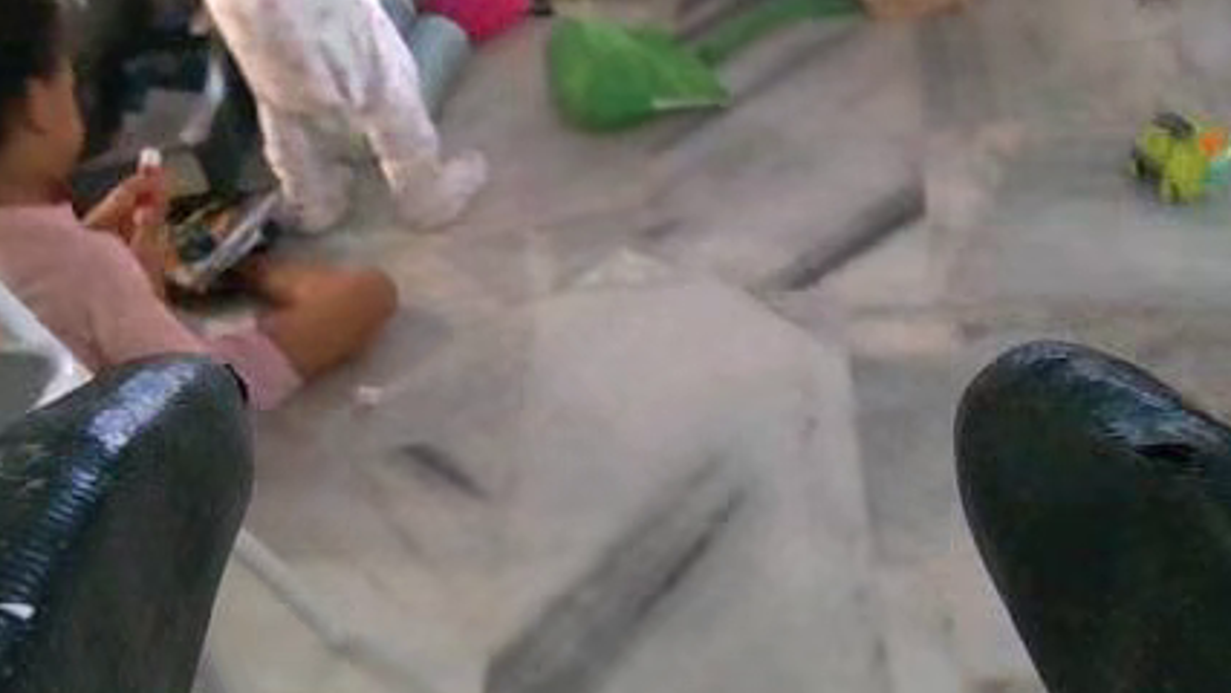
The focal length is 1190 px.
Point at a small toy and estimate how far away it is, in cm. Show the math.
Pixel: (1186, 154)
Edges: (1151, 122), (1214, 186)
Size in the image = sqrt((1214 - 1151)^2 + (186 - 122)^2) = 90 px
Actual size: about 8.7 cm
Distance from the camera = focal length * actual size / size in the image = 1190 * 8.7 / 90 = 115.0 cm
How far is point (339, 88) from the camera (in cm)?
126.6
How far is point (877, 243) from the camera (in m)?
1.222
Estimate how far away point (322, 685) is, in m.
0.985
